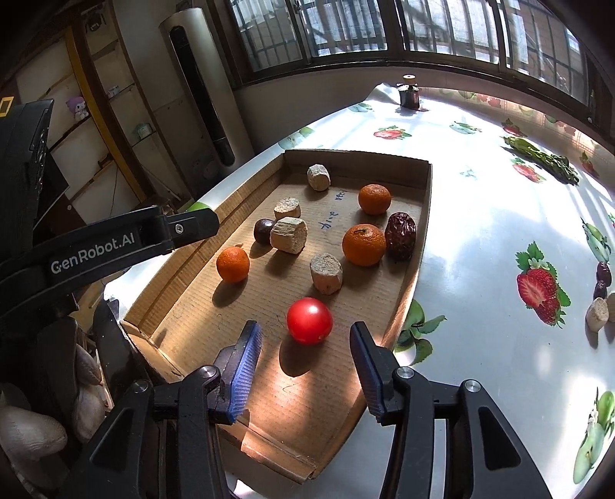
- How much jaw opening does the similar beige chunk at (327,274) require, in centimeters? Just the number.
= 2.3
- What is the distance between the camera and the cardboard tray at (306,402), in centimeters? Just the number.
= 13.4
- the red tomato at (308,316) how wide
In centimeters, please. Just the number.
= 2.9
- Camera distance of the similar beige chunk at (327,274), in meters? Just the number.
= 0.167
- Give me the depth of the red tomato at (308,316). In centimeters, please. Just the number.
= 14.5
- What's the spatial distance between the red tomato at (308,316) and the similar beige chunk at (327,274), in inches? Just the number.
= 1.4
